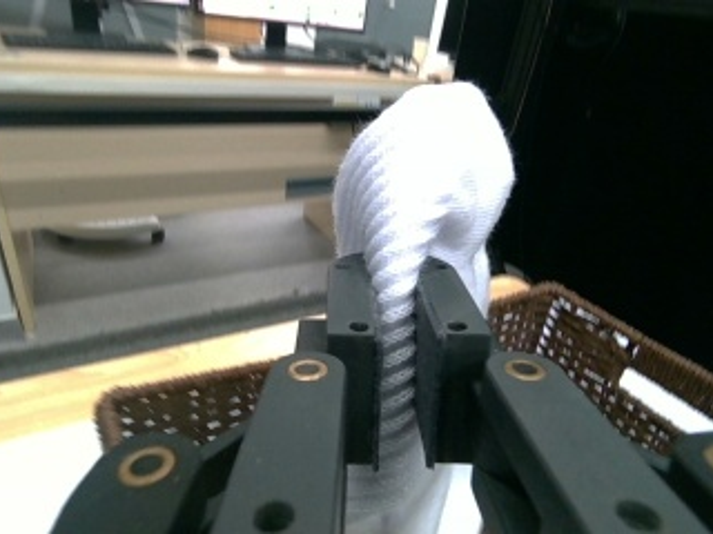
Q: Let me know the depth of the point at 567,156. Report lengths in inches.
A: Approx. 59.0 inches
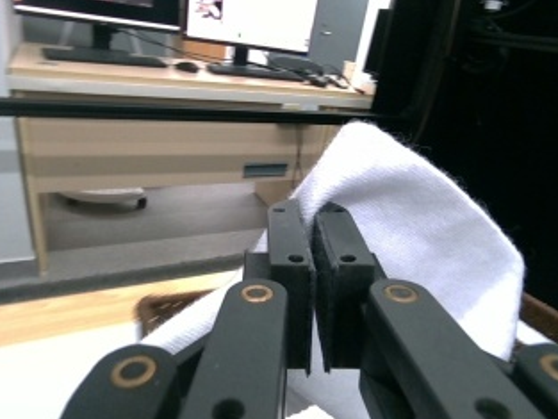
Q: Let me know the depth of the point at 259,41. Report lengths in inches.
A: Approx. 68.4 inches
